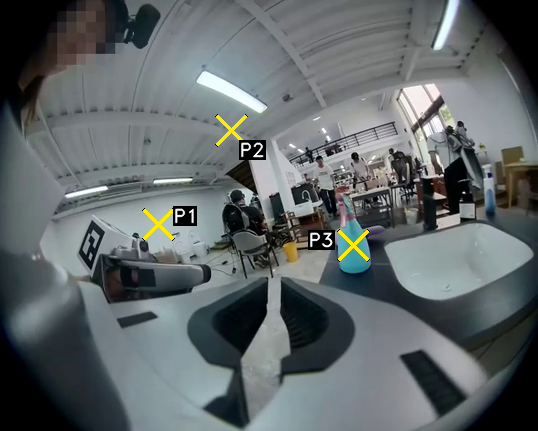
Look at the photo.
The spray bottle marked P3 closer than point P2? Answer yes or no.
yes
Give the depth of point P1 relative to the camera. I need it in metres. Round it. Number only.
3.4
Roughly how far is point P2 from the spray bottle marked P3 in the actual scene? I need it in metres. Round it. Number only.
3.1
